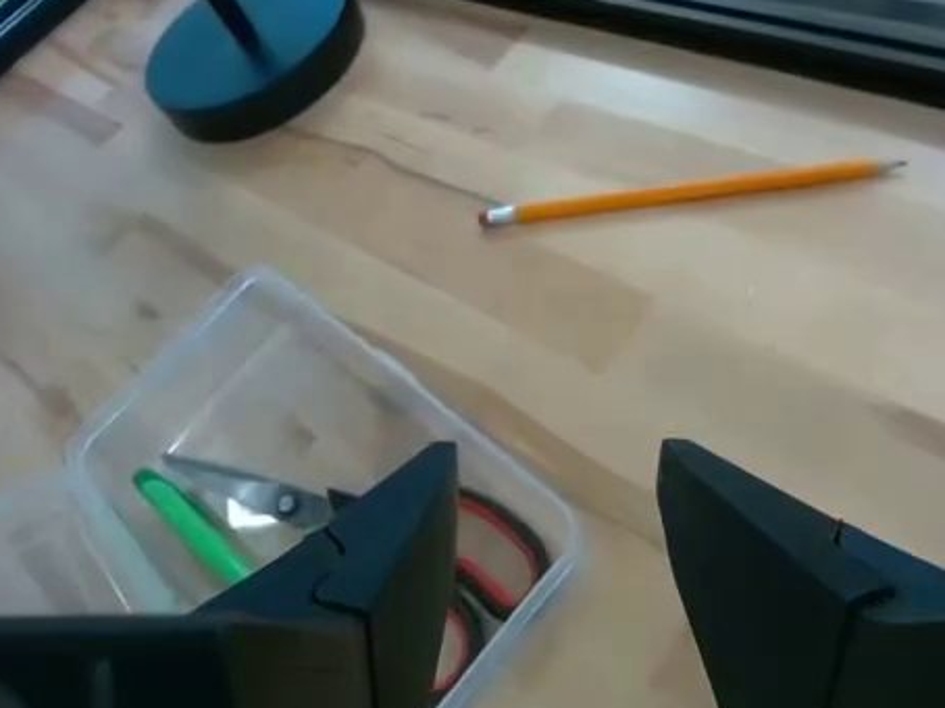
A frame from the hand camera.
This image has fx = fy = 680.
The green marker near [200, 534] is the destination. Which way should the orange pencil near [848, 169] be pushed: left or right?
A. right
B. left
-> B
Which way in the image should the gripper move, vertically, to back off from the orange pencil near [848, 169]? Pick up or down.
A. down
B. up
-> A
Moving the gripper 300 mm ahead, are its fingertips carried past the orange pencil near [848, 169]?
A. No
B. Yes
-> B
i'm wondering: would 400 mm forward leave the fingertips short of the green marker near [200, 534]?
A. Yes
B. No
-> B
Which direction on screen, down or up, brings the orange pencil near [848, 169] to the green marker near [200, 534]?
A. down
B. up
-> A
